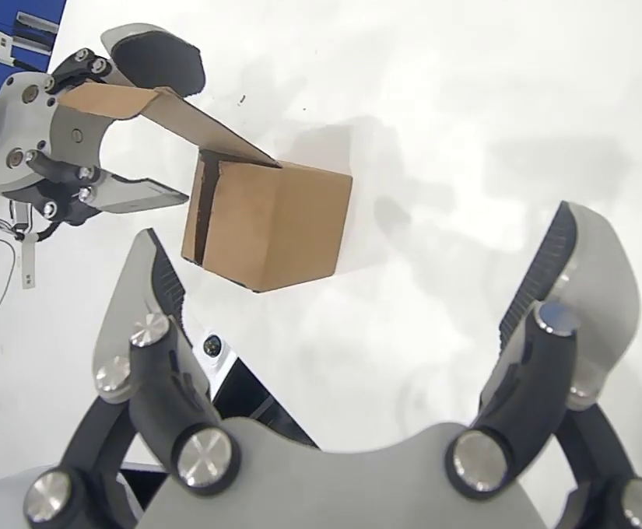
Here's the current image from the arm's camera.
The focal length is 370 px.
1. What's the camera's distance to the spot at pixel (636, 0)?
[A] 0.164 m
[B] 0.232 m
A
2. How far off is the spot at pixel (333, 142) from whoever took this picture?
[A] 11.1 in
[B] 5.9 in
A
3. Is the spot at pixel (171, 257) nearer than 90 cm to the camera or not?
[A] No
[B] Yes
B
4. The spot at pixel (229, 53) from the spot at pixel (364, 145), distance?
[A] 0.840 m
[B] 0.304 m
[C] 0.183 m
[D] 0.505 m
C
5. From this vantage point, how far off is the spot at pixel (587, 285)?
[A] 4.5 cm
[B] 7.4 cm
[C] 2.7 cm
B
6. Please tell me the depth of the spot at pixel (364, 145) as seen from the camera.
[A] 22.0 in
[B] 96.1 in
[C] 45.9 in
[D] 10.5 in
D
